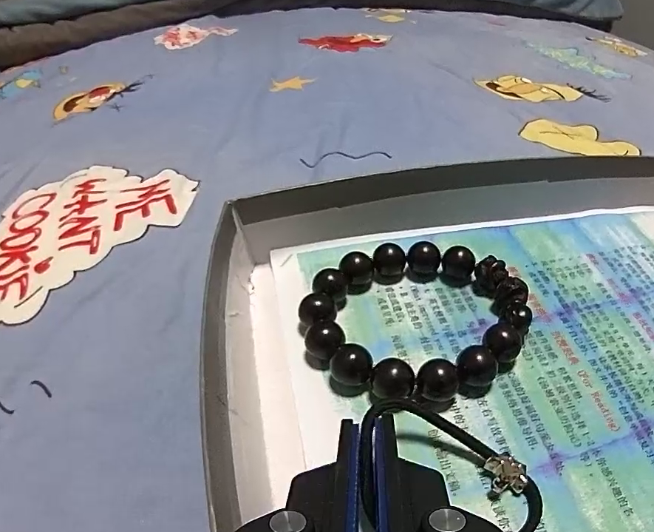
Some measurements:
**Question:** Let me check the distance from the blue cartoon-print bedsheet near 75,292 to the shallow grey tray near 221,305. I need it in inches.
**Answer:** 4.0 in.

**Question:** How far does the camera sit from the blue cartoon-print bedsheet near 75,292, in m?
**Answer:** 0.201 m.

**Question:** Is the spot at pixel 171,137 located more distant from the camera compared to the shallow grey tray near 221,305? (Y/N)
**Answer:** Y.

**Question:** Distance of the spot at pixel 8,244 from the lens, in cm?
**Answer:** 23.8 cm.

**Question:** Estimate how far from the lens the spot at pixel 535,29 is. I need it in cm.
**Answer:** 74.4 cm.

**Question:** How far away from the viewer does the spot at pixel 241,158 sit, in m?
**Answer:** 0.298 m.

